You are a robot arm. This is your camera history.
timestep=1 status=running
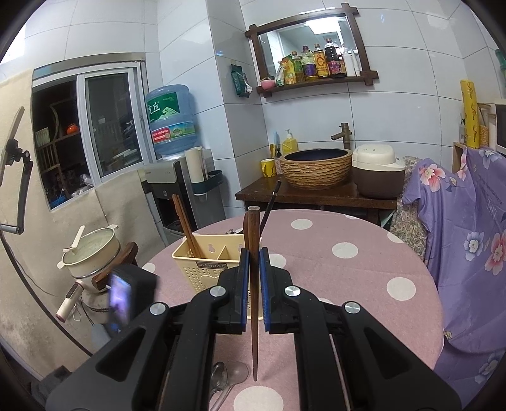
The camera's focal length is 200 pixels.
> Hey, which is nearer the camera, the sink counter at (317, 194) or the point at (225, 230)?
The point at (225, 230) is in front.
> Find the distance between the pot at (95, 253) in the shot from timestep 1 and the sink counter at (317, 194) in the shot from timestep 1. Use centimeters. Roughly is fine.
Straight line: 92 centimeters.
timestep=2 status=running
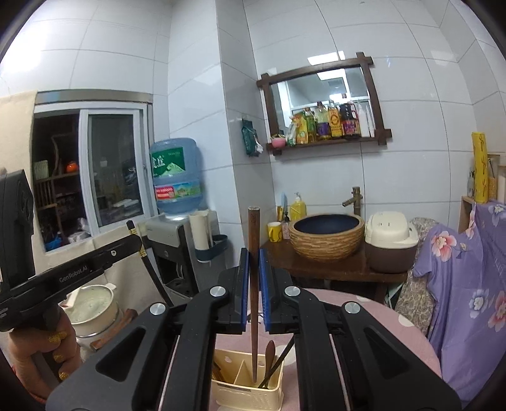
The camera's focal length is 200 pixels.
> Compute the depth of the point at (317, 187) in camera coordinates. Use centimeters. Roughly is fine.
Maybe 115 centimeters.
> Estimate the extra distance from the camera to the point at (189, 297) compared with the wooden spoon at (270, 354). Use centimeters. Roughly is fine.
Around 69 centimeters deeper.
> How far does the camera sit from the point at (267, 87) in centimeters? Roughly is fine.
I'd say 113 centimeters.
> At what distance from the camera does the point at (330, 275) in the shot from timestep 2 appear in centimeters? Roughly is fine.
Looks like 72 centimeters.
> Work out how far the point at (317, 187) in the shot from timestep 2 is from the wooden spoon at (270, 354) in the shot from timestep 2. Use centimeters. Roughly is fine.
Somewhere around 104 centimeters.
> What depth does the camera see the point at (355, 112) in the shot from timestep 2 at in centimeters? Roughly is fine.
The point at (355, 112) in the shot from timestep 2 sits about 85 centimeters away.
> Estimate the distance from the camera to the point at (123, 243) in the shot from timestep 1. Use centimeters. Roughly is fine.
Roughly 95 centimeters.
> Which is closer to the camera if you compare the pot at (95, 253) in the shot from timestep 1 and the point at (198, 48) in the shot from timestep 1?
Looks like the pot at (95, 253) in the shot from timestep 1.
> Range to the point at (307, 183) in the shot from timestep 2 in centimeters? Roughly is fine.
118 centimeters from the camera.
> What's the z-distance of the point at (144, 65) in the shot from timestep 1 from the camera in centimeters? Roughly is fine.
Somewhere near 91 centimeters.
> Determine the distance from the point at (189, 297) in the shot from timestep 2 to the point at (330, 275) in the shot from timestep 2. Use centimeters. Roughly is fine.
Around 72 centimeters, point to point.
